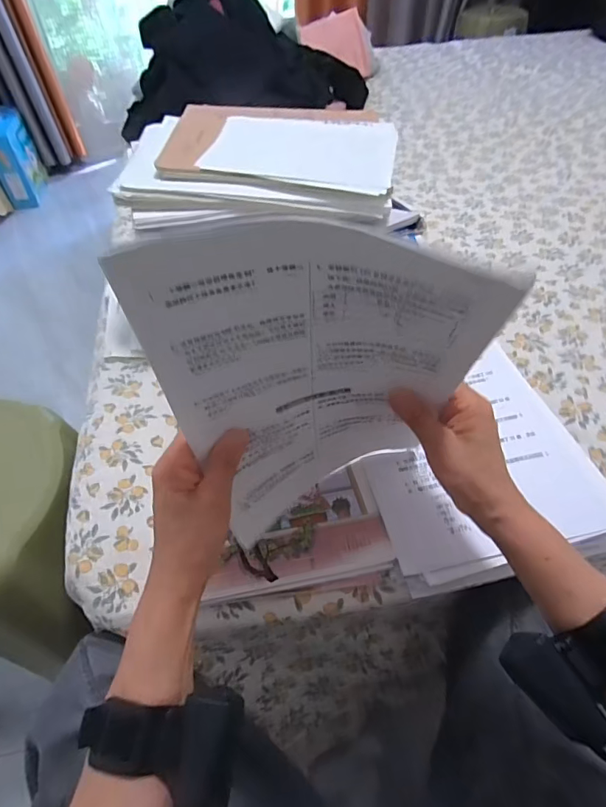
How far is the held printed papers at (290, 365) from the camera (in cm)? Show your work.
Opposite edges: (192, 451), (532, 281)
Physical size ≈ 28.8 cm
Size in pixels = √((532 − 192)² + (451 − 281)²) = 380 px
Focal length ≈ 460 px
Distance from the camera = focal length × physical size / size in pixels = 460 × 28.8 / 380 = 34.9 cm
